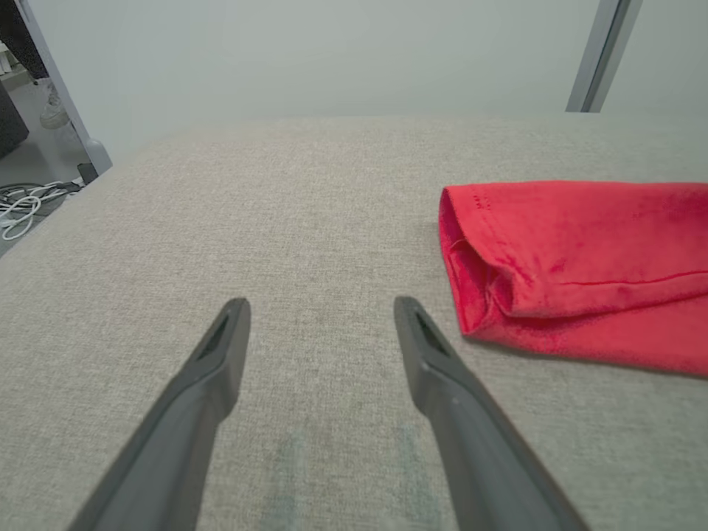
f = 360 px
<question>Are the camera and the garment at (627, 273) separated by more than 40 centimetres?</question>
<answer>no</answer>
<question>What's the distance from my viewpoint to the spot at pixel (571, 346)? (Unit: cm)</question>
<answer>15.9 centimetres</answer>
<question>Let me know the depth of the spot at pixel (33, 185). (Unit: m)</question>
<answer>1.155 metres</answer>
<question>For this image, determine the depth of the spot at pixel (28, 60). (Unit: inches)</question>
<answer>47.3 inches</answer>
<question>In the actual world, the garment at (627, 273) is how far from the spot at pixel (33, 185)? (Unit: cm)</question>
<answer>159.6 centimetres</answer>
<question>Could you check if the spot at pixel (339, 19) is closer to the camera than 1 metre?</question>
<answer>yes</answer>
